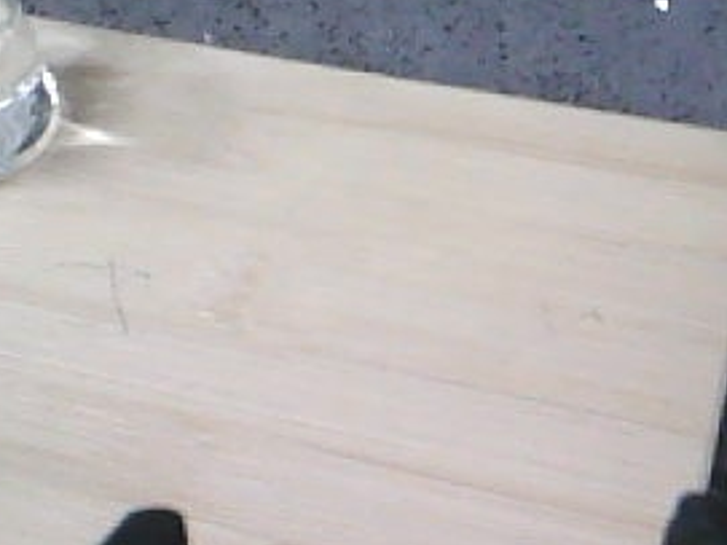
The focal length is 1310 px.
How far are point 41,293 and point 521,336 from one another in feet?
0.331

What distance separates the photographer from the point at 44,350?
0.270m

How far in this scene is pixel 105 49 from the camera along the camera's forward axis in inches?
12.76

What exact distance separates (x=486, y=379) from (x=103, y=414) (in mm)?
75

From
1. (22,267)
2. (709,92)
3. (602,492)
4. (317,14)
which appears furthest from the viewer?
(317,14)

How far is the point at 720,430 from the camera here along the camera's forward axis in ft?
0.796

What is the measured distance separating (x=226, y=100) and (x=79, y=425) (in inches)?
3.48

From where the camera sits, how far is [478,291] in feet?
0.872

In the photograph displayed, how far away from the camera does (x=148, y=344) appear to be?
26.8cm

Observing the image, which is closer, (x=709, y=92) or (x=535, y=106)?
(x=535, y=106)

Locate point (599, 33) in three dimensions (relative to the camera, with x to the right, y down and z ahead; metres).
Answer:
(0.061, -0.062, 0.335)

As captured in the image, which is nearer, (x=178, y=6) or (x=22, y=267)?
(x=22, y=267)

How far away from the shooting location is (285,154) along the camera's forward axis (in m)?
0.296

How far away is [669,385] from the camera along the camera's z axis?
0.247 meters

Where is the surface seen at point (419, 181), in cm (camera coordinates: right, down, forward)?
(1.2, -2.0, 28.6)

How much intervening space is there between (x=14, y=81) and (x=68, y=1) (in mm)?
84

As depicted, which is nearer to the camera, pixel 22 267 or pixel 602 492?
pixel 602 492

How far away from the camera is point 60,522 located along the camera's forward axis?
0.245 m

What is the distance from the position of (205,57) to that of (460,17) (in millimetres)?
71

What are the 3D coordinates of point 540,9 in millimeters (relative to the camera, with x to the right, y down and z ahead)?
(47, -69, 343)

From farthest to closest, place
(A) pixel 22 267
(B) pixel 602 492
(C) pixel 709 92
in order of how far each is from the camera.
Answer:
(C) pixel 709 92 → (A) pixel 22 267 → (B) pixel 602 492

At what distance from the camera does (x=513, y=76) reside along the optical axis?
1.078 ft

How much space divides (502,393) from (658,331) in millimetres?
33
